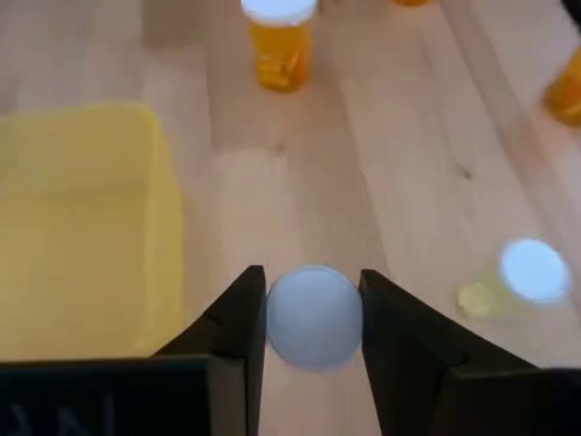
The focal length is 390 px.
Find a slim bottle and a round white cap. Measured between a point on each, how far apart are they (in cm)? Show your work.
Slim bottle: pixel (272, 26), depth: about 22.7 cm
Round white cap: pixel (312, 304), depth: about 9.9 cm
Offset across the image: about 13.6 cm
Depth offset = 22.7 - 9.9 = 12.8 cm
Total distance = sqrt(offset across the image^2 + depth offset^2) = sqrt(13.6^2 + 12.8^2) = 18.7 cm
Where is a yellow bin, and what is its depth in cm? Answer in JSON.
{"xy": [39, 219], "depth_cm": 24.6}
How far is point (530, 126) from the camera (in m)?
0.263
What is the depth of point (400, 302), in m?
0.081
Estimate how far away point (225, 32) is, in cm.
30.6
